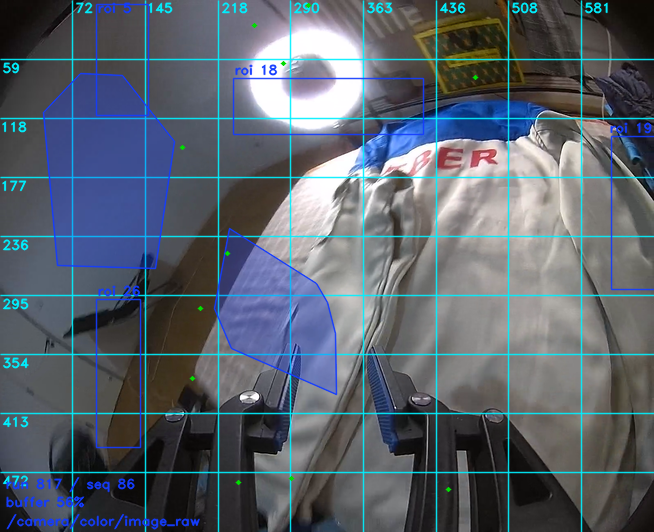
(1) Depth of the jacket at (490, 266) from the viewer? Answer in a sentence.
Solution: The camera is 7.7 inches from the jacket at (490, 266).
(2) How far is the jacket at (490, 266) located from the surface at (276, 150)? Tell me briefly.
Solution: Close to 85.8 inches.
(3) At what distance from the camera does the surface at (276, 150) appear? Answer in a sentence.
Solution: The surface at (276, 150) sits about 77.7 inches away.
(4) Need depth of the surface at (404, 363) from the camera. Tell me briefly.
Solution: Around 8.0 inches.
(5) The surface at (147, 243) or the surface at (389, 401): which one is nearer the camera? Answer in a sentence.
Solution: The surface at (389, 401) is the nearer one.
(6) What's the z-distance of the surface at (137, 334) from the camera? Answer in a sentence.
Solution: The surface at (137, 334) sits about 76.1 inches away.
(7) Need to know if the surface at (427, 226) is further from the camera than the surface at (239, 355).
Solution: No
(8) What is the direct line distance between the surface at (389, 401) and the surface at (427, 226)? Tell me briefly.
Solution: 9.1 inches or so.
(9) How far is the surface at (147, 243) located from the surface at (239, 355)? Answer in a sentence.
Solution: I get 89.1 inches.
